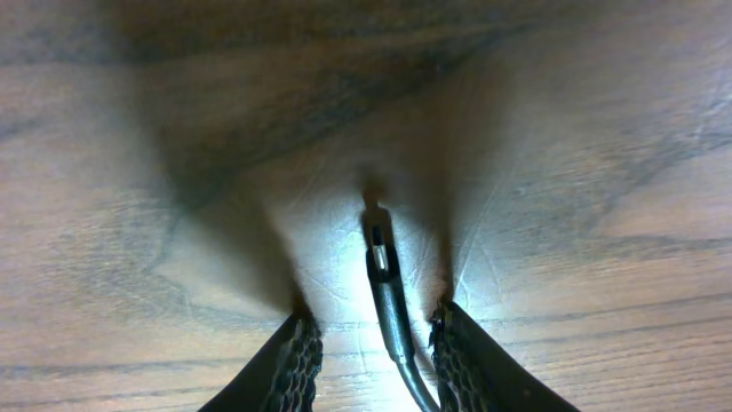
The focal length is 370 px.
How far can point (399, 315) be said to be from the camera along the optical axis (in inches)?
3.54

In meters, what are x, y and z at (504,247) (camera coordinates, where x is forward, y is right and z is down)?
(0.081, 0.031, 0.010)

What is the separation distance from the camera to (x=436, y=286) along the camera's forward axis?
0.289 ft

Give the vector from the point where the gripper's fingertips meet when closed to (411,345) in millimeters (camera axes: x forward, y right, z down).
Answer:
(4, 13, 3)

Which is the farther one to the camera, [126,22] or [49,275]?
[49,275]

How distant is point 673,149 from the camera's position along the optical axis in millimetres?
68

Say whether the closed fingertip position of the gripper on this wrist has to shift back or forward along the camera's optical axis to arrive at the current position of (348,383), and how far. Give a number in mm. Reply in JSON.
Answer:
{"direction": "forward", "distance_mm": 19}

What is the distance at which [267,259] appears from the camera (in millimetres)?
80

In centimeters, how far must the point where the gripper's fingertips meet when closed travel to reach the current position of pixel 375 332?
0.5

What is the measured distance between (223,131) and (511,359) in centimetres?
6.5

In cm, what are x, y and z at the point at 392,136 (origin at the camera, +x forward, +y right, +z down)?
(6.4, 0.5, -1.2)

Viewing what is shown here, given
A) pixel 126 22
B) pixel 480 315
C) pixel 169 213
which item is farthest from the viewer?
pixel 480 315

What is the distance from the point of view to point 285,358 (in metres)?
0.073

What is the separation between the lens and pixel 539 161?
68 mm

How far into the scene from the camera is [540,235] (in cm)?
8.0

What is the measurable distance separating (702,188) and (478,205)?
0.046 meters

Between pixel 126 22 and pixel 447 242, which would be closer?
pixel 126 22

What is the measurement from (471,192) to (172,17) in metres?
0.057

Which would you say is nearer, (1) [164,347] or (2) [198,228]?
(2) [198,228]

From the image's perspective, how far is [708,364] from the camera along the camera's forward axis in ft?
0.384

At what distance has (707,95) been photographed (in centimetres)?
6.2

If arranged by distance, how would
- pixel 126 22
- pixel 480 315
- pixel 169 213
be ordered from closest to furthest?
1. pixel 126 22
2. pixel 169 213
3. pixel 480 315

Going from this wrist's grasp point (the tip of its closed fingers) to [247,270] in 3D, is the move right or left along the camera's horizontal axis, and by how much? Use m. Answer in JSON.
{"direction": "left", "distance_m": 0.025}

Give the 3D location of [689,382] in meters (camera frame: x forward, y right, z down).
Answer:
(0.124, 0.110, 0.060)

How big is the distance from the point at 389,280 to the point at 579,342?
0.065m

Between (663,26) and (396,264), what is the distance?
0.061 metres

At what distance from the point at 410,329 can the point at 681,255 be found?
0.066 meters
